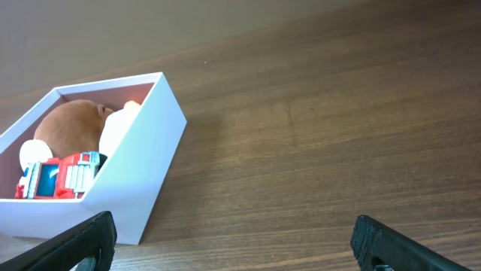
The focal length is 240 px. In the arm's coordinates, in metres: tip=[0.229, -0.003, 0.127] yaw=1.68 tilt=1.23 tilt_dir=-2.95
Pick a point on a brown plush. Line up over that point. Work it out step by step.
Brown plush: at (71, 127)
Spot straight below the gripper: below the image
Error right in the image ≈ -0.234 m
Error up in the image ≈ 0.180 m
Image right, in the arm's axes = (cos(yaw), sin(yaw)) = (cos(1.68), sin(1.68)) = (-0.109, 0.994)
Image up, in the arm's axes = (-sin(yaw), cos(yaw)) = (-0.994, -0.109)
Move = error right × image right + error up × image up = -0.234 × (-0.109, 0.994) + 0.180 × (-0.994, -0.109) = (-0.153, -0.252) m
New position = tip + move = (0.229, -0.003) + (-0.153, -0.252) = (0.076, -0.255) m
Distance to move = √((-0.153)² + (-0.252)²) = 0.295 m
Lined up before moving (within 0.02 m)? 0.295 ≥ 0.02, so no
